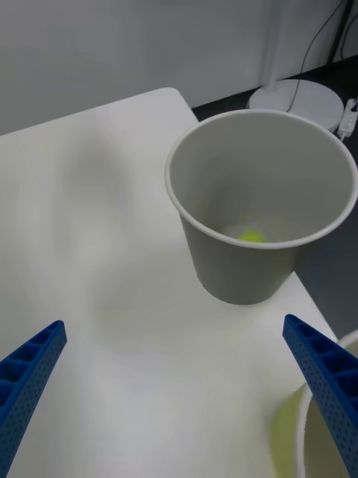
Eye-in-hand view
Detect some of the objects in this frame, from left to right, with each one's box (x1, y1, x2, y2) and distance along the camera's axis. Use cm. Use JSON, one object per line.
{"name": "gray bucket", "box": [166, 110, 358, 305], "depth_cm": 47.9}
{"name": "yellow-green ball", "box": [238, 229, 266, 243], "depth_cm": 53.6}
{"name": "white round lamp base", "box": [248, 80, 344, 132], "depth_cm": 182.8}

